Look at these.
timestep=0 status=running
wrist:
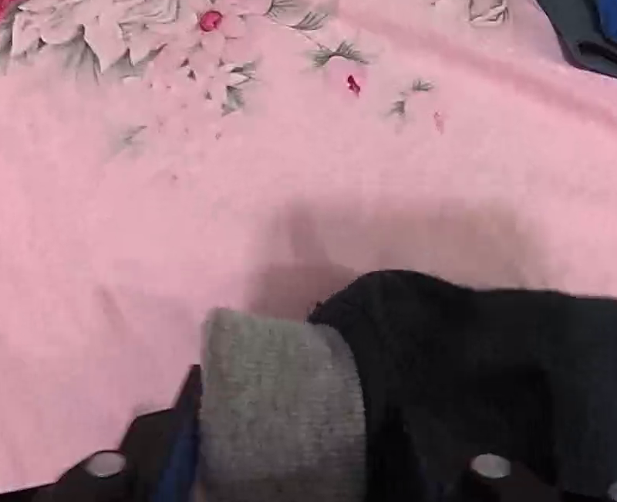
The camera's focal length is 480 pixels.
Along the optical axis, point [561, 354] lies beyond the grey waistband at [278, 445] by 1 inch.
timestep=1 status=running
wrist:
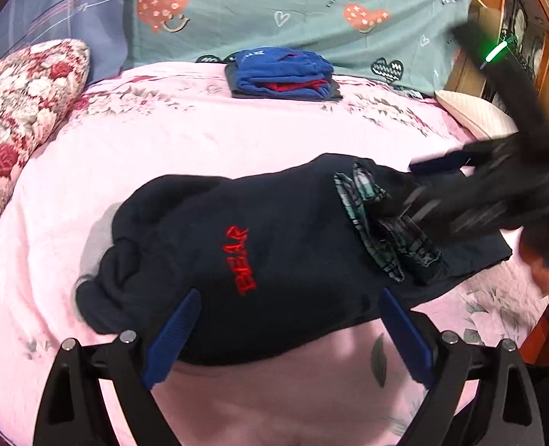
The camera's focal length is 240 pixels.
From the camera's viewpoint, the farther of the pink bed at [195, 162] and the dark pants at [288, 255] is the pink bed.
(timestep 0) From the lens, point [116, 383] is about 5 inches away.
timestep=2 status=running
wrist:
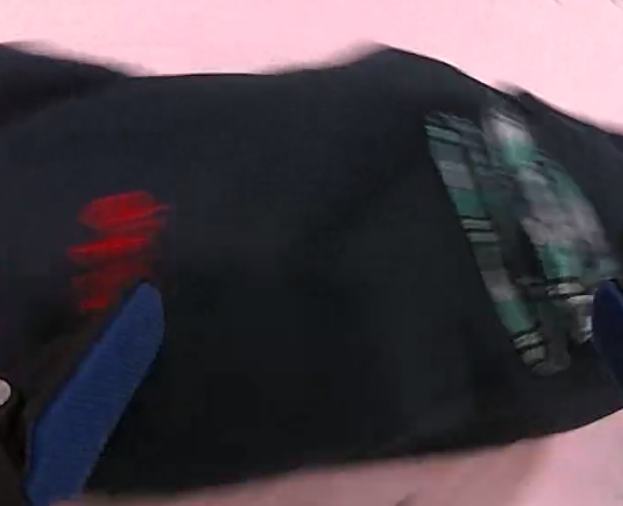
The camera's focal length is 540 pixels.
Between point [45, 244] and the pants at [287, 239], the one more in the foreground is point [45, 244].
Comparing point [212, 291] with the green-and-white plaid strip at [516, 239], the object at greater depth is the green-and-white plaid strip at [516, 239].
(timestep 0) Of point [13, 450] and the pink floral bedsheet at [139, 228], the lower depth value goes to point [13, 450].
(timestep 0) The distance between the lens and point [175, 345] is 6 inches.
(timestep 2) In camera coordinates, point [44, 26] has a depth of 9 inches.
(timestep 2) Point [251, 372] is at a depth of 6 inches.
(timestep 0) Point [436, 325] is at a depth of 5 inches.
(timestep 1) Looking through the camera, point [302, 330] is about 5 inches away.
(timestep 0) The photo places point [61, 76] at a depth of 8 inches.
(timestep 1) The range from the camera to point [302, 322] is 5 inches.
